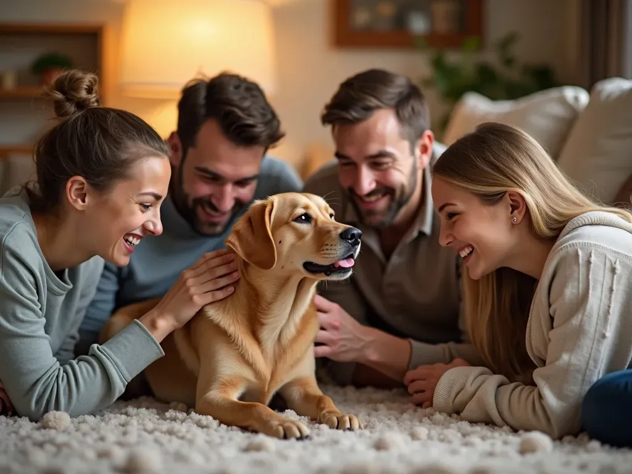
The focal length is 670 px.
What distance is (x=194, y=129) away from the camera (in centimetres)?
233

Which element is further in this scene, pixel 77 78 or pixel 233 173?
pixel 233 173

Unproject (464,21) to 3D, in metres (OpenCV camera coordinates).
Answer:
(0.97, -1.41, 4.36)

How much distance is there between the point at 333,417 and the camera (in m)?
1.66

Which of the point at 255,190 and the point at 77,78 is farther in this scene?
the point at 255,190

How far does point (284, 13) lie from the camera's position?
4.38 metres

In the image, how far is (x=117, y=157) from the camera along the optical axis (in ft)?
5.79

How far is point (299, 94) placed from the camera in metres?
4.43

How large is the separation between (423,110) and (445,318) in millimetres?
764

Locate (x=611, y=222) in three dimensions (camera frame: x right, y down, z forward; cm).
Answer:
(73, -4, 166)

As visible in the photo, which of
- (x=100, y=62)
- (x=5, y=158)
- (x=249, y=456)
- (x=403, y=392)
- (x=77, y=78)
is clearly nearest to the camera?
(x=249, y=456)

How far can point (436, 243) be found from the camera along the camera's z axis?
2.36m

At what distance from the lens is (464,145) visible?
72.4 inches

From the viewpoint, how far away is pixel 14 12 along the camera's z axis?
4281mm

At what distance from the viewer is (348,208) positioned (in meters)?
2.43

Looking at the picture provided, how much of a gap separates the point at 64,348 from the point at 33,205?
490mm

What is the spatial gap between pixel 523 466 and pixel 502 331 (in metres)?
0.74

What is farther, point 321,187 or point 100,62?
point 100,62

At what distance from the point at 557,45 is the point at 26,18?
3456mm

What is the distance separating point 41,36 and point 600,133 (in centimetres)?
359

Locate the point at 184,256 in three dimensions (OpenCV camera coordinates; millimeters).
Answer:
(-484, 71, 2447)

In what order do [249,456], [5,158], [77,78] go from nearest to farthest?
[249,456], [77,78], [5,158]

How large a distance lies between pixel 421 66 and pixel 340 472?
360 centimetres
